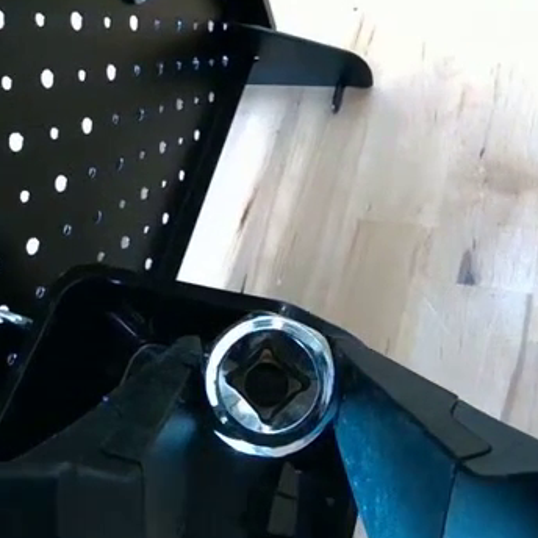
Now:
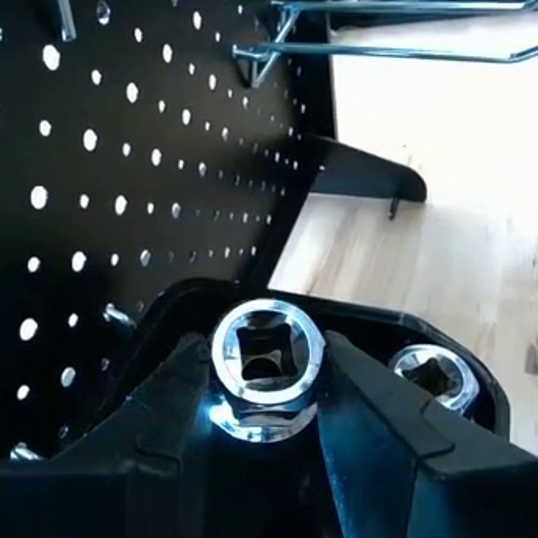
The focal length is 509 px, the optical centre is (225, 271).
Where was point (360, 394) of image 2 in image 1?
on the gripper
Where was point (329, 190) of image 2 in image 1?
[267, 81]
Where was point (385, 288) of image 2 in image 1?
[326, 198]
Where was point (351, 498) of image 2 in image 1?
on the gripper
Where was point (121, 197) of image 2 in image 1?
out of view
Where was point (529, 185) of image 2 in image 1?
[488, 53]
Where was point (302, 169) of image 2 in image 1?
[233, 63]
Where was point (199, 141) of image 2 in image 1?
[73, 97]
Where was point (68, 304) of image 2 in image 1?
out of view
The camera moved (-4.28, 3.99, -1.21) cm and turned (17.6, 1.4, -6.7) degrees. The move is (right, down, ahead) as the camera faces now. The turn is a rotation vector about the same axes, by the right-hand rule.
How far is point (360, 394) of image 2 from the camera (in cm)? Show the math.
Same point in image 1: it moves with the camera, so can't triangulate
Depth ≈ 7.7 cm
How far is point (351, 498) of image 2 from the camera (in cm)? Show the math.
Same point in image 1: it moves with the camera, so can't triangulate
Depth ≈ 8.2 cm
